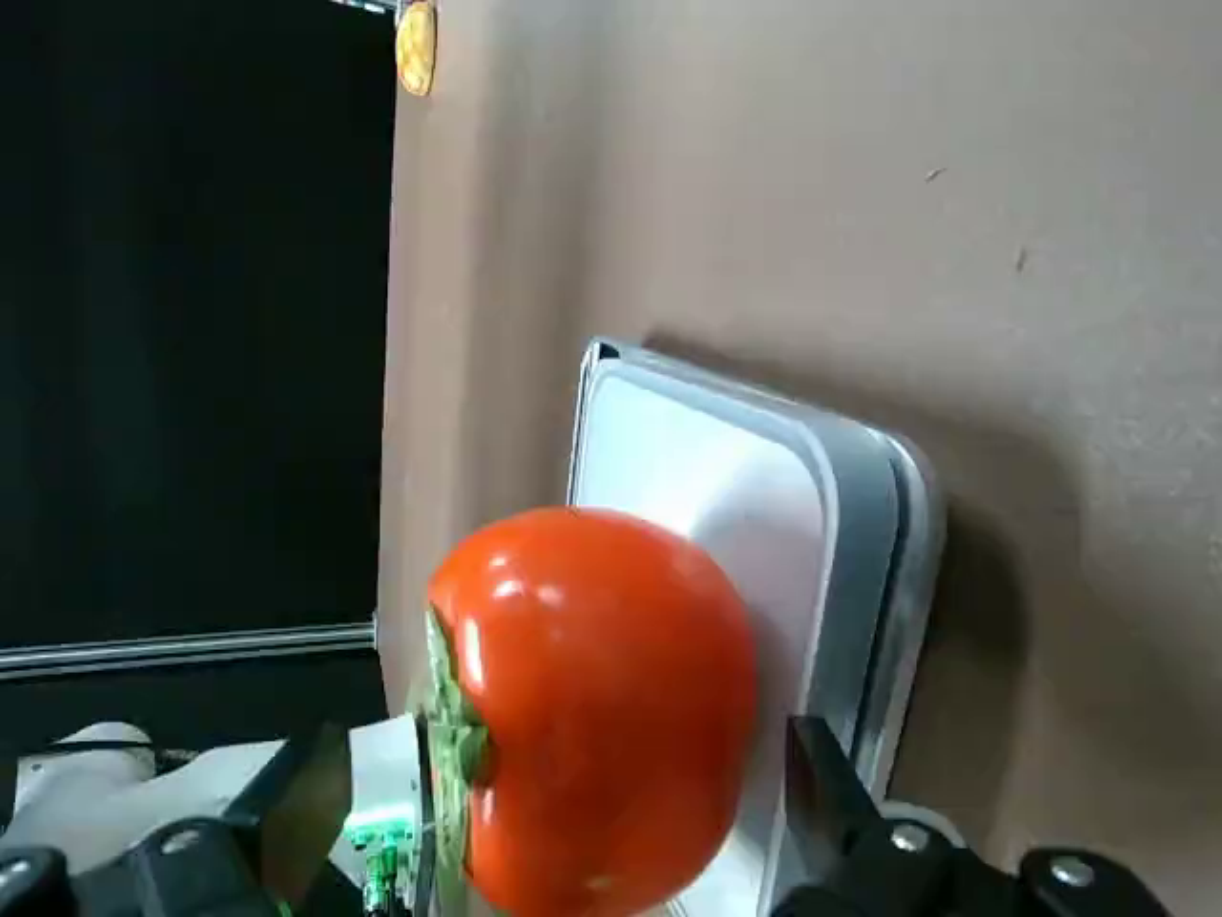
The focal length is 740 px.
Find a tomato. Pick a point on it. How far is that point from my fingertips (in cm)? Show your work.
Where the fingertips would meet: at (572, 720), depth ≈ 15.6 cm
Tomato: at (596, 635), depth ≈ 13.9 cm
Forward = object depth - fingertip depth = 13.9 - 15.6 = -1.7 cm
Right of the fingertips ≈ 0.5 cm
Down from the fingertips ≈ -2.2 cm
Straight-line distance = √(forward² + right² + down²) = √((-1.7)² + 0.5² + (-2.2)²) = 2.8 cm
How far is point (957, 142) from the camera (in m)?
0.16
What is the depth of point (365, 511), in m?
1.39
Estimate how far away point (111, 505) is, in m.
1.25
